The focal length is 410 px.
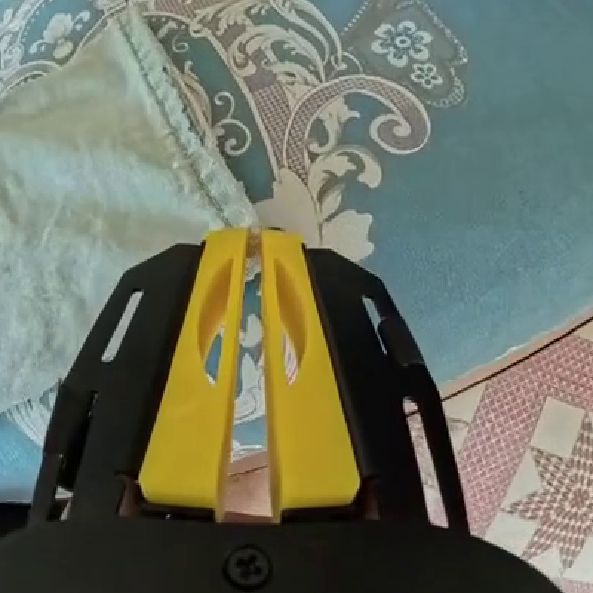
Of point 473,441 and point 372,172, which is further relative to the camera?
point 473,441

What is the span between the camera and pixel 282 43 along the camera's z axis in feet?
0.939

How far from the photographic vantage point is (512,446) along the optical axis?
2.859 ft

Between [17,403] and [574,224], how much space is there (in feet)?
1.368

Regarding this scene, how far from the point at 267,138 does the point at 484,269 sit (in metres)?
0.170

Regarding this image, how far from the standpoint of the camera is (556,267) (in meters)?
0.254

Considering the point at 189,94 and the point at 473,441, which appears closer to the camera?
the point at 189,94

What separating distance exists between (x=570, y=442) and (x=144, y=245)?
104.5 cm

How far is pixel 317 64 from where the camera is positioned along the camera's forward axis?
11.04 inches

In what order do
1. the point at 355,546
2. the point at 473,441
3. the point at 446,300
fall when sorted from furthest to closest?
the point at 473,441 → the point at 446,300 → the point at 355,546

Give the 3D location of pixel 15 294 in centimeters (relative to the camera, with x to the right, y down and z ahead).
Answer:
(-20.8, 0.3, 26.3)

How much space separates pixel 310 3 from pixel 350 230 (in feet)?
0.659

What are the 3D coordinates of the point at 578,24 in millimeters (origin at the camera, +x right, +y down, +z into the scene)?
(250, -218, 259)

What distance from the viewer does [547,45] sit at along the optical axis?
261 millimetres

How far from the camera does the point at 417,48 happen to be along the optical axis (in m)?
0.273

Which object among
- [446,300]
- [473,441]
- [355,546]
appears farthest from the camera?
[473,441]

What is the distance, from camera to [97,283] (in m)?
0.252

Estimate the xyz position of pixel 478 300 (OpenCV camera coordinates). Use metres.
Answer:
(0.116, 0.004, 0.254)

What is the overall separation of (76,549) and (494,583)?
0.059 meters

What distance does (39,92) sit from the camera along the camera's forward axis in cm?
29.1

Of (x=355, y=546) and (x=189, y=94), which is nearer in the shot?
(x=355, y=546)

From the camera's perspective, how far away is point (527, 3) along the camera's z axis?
0.877ft

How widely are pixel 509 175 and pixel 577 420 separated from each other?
89.7 cm
